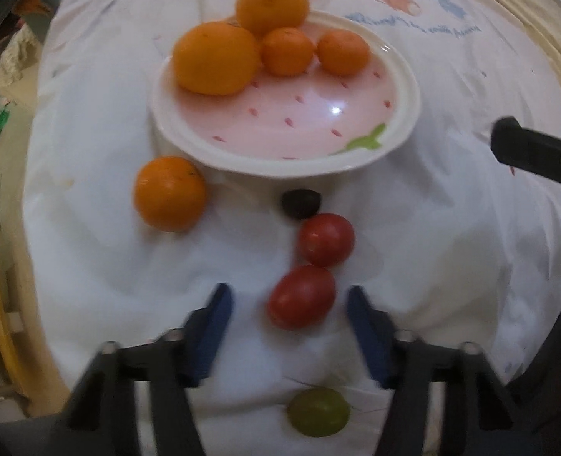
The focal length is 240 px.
Q1. What is the distance between the camera and the spot at <360, 386>?
A1. approximately 11.1 centimetres

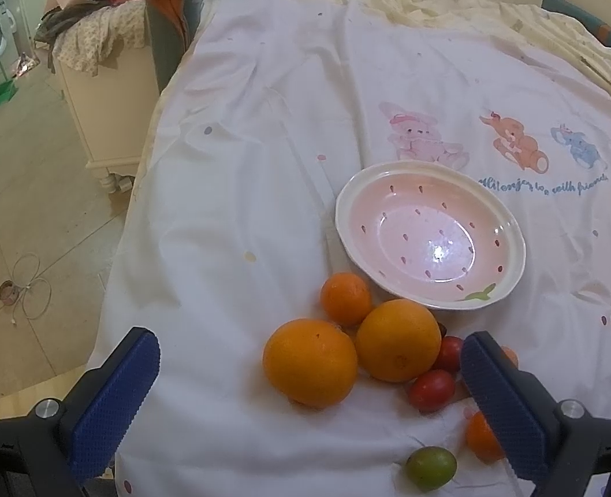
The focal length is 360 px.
Q2. What is the distance between the camera and the spot at <313, 118>?
A2. approximately 45.5 centimetres

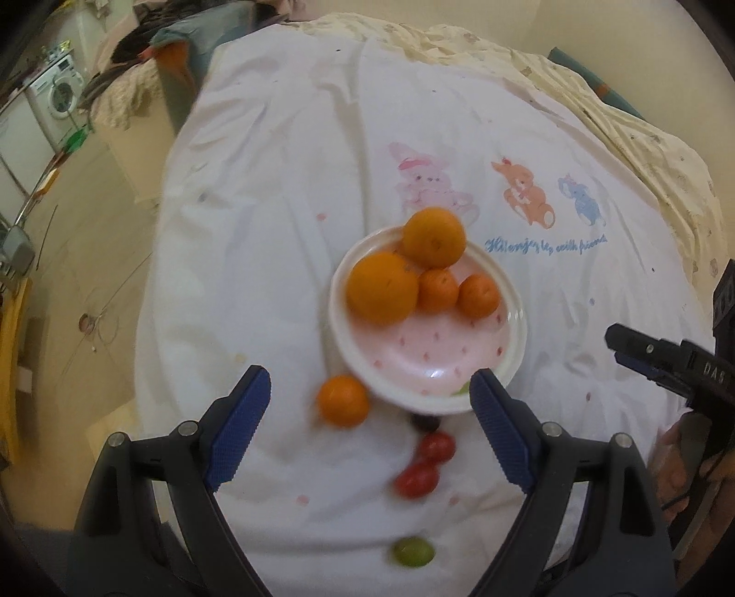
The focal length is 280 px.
Q3. What is the distance between the camera and the spot at <189, 429>?
A3. approximately 6.6 centimetres

